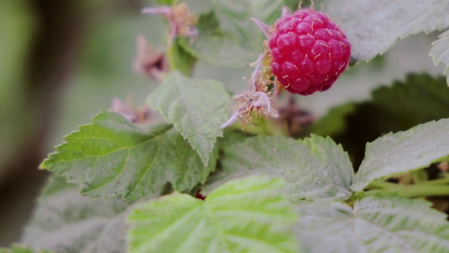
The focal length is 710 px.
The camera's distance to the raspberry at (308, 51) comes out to 15.2 cm.
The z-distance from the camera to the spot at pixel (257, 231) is 12.9 cm.
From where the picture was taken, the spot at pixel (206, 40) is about 17.5 cm away.
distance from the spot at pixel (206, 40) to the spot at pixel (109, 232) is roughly 5.1 cm
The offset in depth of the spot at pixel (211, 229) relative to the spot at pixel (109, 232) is -3.5 cm.
